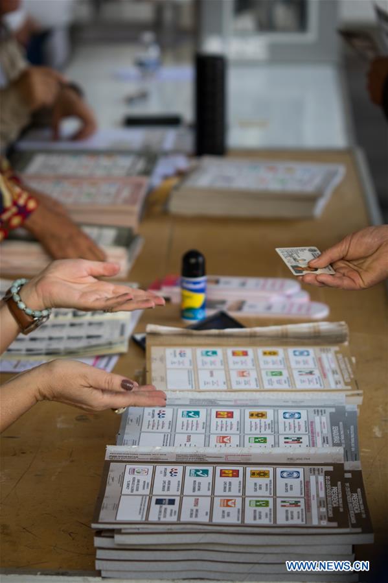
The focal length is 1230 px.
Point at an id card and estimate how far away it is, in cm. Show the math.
Position in the image: (302, 260)
Opposite edges: (275, 250), (335, 272)
Size in the image = √((335 − 275)² + (272 − 250)²) = 64 px
Actual size ≈ 7.9 cm
Distance = focal length × actual size / size in the image = 1230 × 7.9 / 64 = 151.8 cm
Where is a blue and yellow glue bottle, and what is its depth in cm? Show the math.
Position in the image: (193, 286)
Opposite edges: (192, 323), (193, 249)
Size in the image = √((193 − 192)² + (323 − 249)²) = 74 px
Actual size ≈ 10.3 cm
Distance = focal length × actual size / size in the image = 1230 × 10.3 / 74 = 171.2 cm
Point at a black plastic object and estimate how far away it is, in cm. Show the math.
Position in the image: (210, 104)
Opposite edges: (210, 55), (210, 154)
Size in the image = 154 − 55 = 99 px
Actual size ≈ 18.8 cm
Distance = focal length × actual size / size in the image = 1230 × 18.8 / 99 = 233.6 cm
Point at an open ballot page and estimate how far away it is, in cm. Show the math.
Position in the image: (232, 492)
Opposite edges: (102, 486), (364, 496)
Size in the image = √((364 − 102)² + (496 − 486)²) = 262 px
Actual size ≈ 28.6 cm
Distance = focal length × actual size / size in the image = 1230 × 28.6 / 262 = 134.3 cm
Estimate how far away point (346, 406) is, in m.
1.485
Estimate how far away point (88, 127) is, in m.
2.528
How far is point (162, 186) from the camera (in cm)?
227.6
